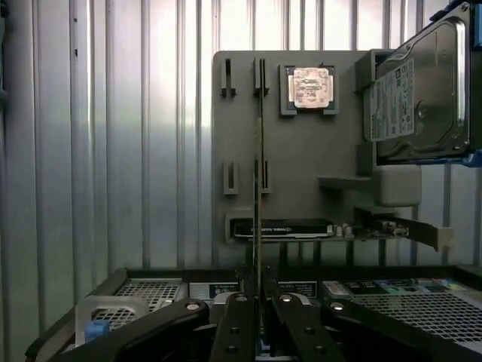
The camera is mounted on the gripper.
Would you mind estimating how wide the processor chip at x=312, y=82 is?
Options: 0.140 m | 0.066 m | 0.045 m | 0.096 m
0.045 m
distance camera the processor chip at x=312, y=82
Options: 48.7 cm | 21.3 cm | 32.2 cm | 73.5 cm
32.2 cm
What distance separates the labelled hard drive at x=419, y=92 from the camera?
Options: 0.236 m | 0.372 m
0.236 m
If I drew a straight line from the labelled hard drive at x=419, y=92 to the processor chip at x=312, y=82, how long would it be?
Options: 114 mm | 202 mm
114 mm
